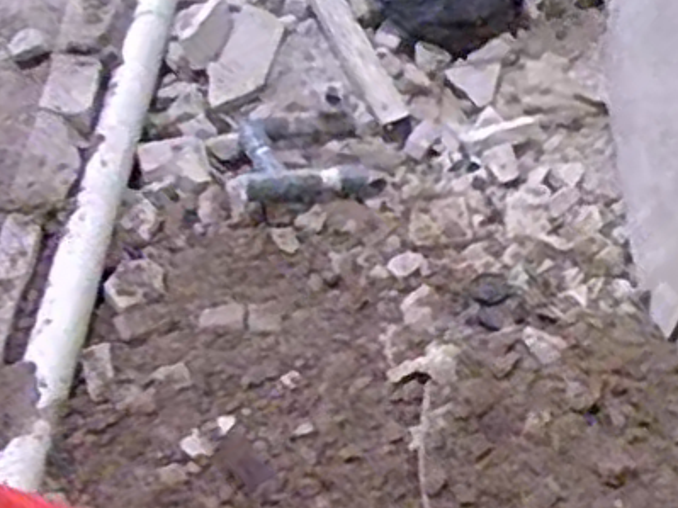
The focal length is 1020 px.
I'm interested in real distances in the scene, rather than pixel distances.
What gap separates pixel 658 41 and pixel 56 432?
0.739 m

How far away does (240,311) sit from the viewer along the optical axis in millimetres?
1055

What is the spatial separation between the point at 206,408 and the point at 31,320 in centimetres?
19.6

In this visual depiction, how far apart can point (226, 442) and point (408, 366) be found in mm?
183

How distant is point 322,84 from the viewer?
129.1cm

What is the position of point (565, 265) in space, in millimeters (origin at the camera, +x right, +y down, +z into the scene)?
(243, 13, 1084)

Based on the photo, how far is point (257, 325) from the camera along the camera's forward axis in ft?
3.397

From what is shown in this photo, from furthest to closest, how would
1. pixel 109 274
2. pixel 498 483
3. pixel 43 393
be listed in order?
1. pixel 109 274
2. pixel 43 393
3. pixel 498 483

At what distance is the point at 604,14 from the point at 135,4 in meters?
0.622

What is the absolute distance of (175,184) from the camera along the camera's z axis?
3.838ft

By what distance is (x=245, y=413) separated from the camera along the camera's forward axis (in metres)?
0.974

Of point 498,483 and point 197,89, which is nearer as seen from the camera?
point 498,483

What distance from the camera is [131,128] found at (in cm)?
119.8

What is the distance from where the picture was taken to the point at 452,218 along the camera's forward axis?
1141 millimetres

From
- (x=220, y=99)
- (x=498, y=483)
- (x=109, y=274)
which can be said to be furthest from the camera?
(x=220, y=99)

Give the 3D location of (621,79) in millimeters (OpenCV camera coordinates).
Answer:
(342, -212, 1215)

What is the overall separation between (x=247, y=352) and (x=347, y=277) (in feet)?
0.457

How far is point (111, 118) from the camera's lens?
119.6cm

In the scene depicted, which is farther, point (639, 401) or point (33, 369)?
point (33, 369)

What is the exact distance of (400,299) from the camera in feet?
3.457

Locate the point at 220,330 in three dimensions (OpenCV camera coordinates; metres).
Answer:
(-0.119, 0.077, 1.038)

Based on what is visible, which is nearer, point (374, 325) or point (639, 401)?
point (639, 401)

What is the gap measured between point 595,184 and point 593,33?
0.932ft
